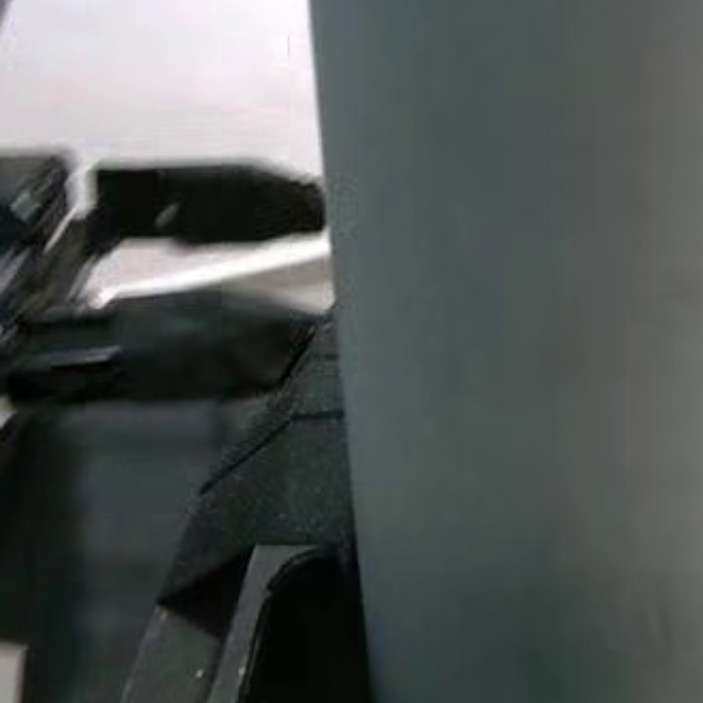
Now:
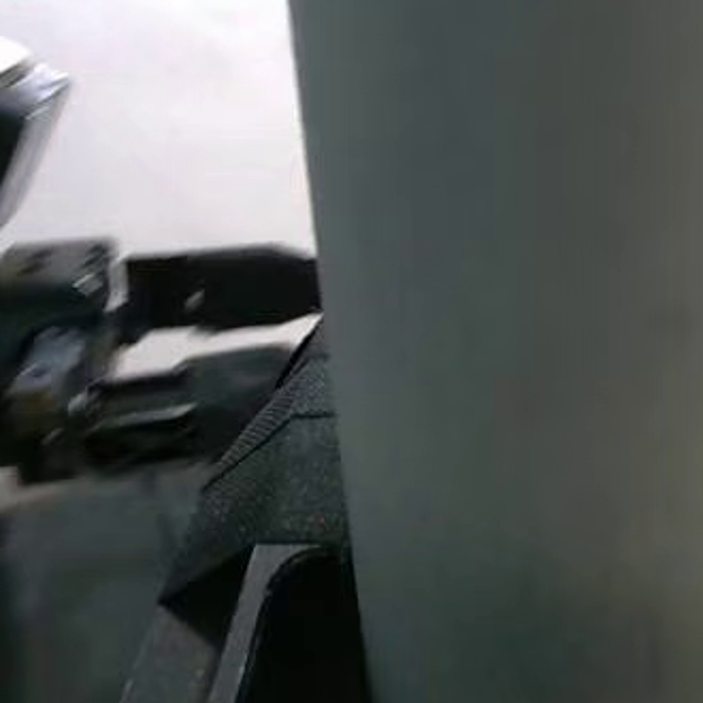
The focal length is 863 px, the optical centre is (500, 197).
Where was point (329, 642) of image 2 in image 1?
on the gripper
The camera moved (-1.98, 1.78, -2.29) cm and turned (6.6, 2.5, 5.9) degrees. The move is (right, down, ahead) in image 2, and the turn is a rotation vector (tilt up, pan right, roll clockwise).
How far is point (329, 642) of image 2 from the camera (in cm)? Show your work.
Match in image 1: it moves with the camera, so can't triangulate
Estimated depth ≈ 6.3 cm
